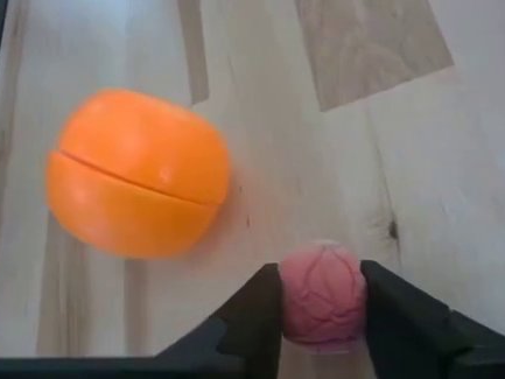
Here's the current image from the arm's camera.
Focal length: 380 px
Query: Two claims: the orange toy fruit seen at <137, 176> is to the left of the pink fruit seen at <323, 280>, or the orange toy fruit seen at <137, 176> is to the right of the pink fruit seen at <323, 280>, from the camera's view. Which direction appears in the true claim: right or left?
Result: left
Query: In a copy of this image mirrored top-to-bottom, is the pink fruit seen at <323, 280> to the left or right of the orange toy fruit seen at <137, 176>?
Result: right
